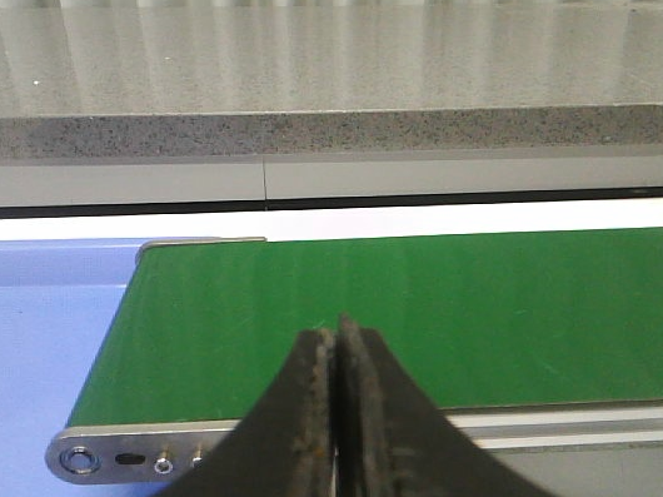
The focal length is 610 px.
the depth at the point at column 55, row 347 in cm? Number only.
40.9

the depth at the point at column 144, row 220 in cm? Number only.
57.4

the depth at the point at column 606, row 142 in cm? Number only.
57.1

